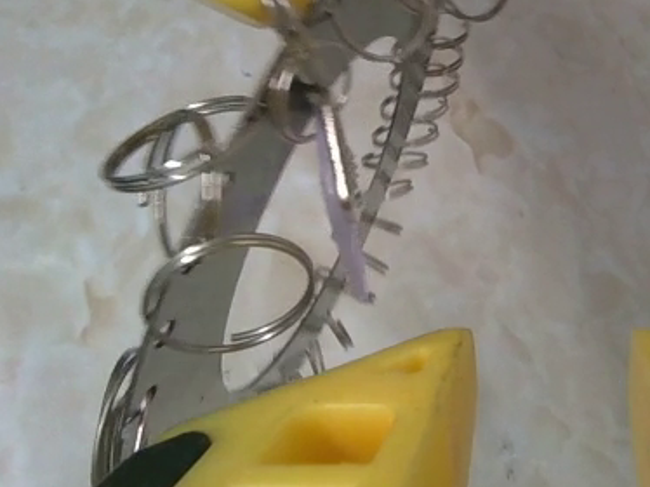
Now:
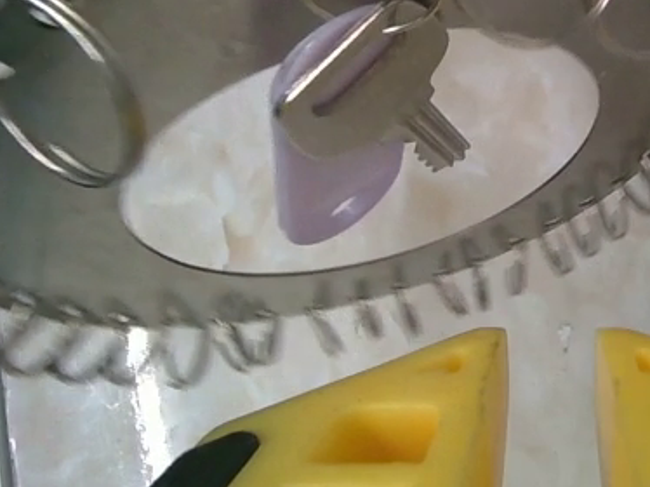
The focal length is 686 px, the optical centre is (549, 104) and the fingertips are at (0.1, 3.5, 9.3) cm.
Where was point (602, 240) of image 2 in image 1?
[450, 288]
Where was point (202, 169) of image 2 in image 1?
[63, 235]
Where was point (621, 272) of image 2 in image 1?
[472, 316]
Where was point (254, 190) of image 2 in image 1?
[118, 252]
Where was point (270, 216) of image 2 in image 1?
[135, 276]
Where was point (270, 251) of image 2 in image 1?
[133, 309]
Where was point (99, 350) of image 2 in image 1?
out of view
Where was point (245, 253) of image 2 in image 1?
[108, 313]
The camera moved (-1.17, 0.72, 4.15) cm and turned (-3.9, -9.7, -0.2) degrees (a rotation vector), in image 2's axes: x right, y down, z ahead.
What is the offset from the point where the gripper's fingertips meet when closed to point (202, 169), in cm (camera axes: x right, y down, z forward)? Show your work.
Match in image 1: (63, 235)
Lens distortion: small, but the shift is too small to rely on once the turn is undone
Depth ≈ 28.8 cm
Right of the camera = (x - centre x) * depth / focal length = (202 - 549) * 28.8 / 686 = -14.6 cm
Down from the camera = (y - centre y) * depth / focal length = (169 - 104) * 28.8 / 686 = 2.7 cm
Offset = (right, down, depth) - fingertips = (-14.6, 2.7, 28.8) - (0.1, 3.5, 9.3) = (-14.7, -0.8, 19.5) cm
Between the fingers? no
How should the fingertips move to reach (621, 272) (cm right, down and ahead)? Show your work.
Match in image 1: (472, 316)
Lens distortion: small
Corrected for the turn = (472, 316) rotated by (3.9, 9.7, 0.2) degrees = (588, 265)
Shift in x = 588 - 621 = -33 px
Pixels from centre = 588 - 549 = 39 px
Depth = (focal length * move right - pixels from centre * move ahead) / shift = (686 * (-1.17) - 39 * 4.15) / (-33) = (-802.62 - 161.85) / (-33) = -964.47 / (-33) = 29.2 cm
Right of the camera = (x - centre x) * depth / focal length = (621 - 549) * 29.2 / 686 = 3.1 cm
Down from the camera = (y - centre y) * depth / focal length = (272 - 104) * 29.2 / 686 = 7.2 cm
Offset = (right, down, depth) - fingertips = (3.1, 7.2, 29.2) - (0.1, 3.5, 9.3) = (3.0, 3.7, 19.9) cm
Between the fingers? no
